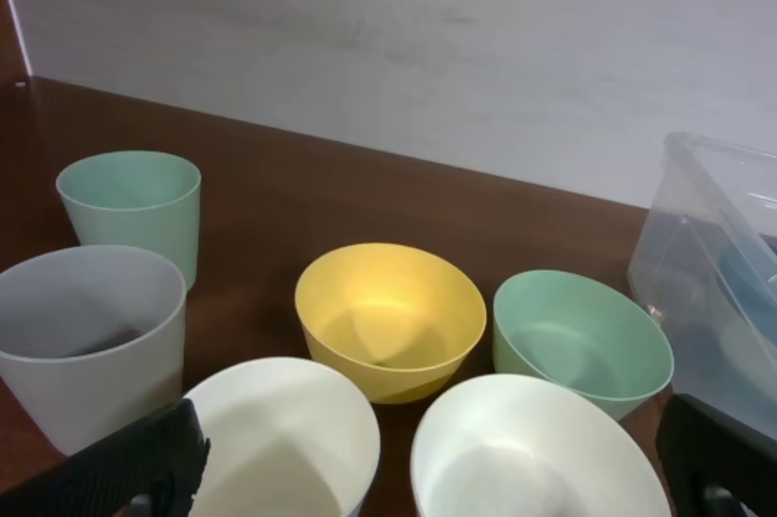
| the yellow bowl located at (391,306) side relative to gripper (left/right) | left |
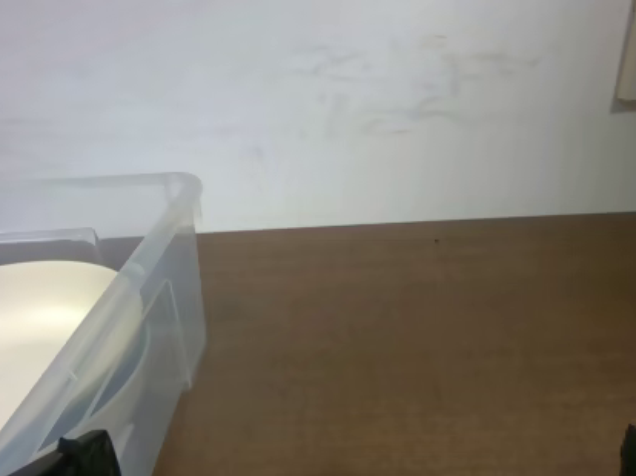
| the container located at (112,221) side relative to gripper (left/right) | left |
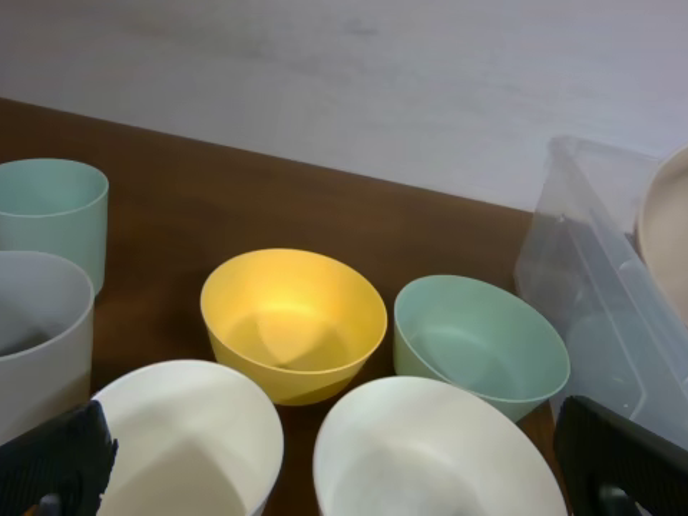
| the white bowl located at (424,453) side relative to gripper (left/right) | right |
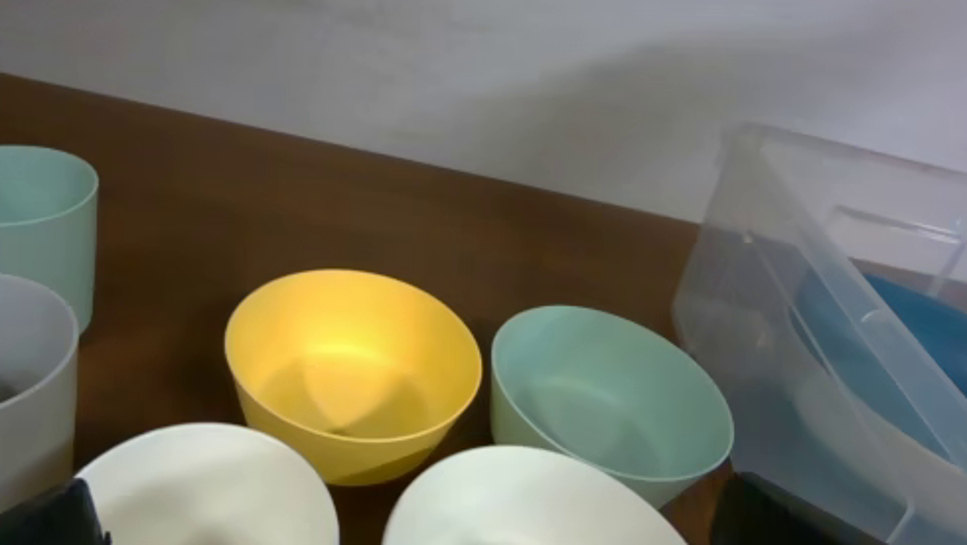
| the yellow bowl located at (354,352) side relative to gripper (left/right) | left |
